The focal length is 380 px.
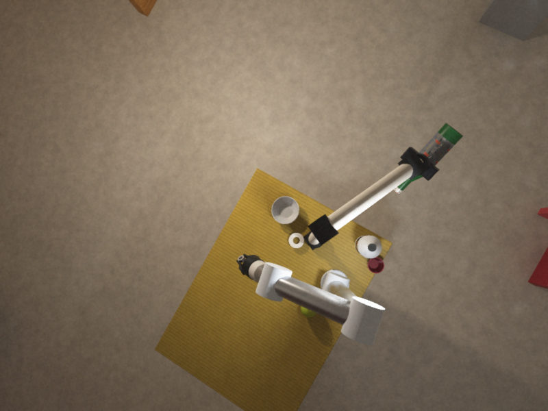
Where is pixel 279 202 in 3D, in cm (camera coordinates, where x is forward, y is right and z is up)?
(176.6, 2.4, 1.4)

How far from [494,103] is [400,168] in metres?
1.719

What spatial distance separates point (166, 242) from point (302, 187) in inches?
40.48

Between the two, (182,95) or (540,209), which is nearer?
(540,209)

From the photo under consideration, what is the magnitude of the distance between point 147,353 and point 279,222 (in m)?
1.609

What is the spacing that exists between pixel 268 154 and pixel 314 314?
4.276 ft

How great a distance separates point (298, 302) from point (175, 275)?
169.5 cm

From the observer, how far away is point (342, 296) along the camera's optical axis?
127.4 cm

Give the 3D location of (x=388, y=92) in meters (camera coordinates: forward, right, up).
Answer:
(2.567, 0.765, 0.752)

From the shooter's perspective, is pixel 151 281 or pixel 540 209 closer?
pixel 540 209

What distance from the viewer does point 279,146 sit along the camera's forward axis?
264.8 cm

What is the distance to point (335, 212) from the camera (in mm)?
1122

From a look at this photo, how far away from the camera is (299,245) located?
68.26 inches

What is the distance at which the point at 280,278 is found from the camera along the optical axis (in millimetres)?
1238

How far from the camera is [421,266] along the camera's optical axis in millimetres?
2454

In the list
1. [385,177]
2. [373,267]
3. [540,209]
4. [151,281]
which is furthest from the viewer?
[151,281]

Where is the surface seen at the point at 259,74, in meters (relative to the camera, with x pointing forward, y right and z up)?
(2.707, -0.099, 0.923)

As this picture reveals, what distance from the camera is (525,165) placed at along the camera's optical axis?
2409 mm

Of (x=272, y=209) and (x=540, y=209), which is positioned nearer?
(x=272, y=209)

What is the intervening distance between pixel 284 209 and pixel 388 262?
3.449ft

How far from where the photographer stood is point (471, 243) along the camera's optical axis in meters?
2.421

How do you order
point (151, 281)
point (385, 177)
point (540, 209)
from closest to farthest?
point (385, 177), point (540, 209), point (151, 281)

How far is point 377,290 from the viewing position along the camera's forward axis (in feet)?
8.145
